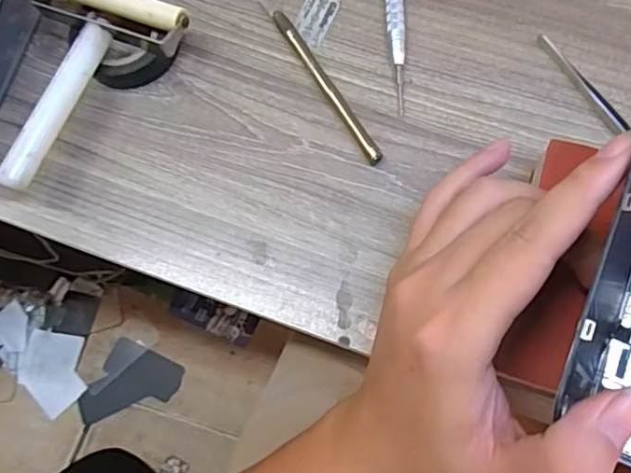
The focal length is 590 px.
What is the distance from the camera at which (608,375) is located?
239 mm

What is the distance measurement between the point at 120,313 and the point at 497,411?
38.84 inches

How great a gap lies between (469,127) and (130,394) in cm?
90.1

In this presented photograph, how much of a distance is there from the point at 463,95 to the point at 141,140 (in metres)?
0.187

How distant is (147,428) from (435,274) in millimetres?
918

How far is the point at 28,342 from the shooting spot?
1104 millimetres

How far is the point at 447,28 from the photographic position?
0.337 m

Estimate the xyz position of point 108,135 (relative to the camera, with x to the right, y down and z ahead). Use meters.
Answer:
(-0.115, -0.060, 0.352)

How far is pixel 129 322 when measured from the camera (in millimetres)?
1106

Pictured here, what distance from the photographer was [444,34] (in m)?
0.336

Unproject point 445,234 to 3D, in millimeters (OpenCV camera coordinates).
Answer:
(56, -2, 240)

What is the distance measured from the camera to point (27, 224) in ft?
1.156

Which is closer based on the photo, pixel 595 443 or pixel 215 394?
pixel 595 443

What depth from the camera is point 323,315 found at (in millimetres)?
309

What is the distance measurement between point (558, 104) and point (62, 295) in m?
0.998

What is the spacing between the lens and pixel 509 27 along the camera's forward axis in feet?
1.084

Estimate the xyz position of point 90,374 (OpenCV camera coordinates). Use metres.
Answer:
(-0.371, 0.228, 1.086)

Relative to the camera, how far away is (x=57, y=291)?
3.643ft

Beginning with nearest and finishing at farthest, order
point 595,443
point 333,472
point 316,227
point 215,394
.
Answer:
point 595,443 < point 333,472 < point 316,227 < point 215,394

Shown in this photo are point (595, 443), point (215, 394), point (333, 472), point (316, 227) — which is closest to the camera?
point (595, 443)

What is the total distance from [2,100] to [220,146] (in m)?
0.132

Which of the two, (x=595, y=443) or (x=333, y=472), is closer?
(x=595, y=443)

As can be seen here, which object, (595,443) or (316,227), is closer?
(595,443)
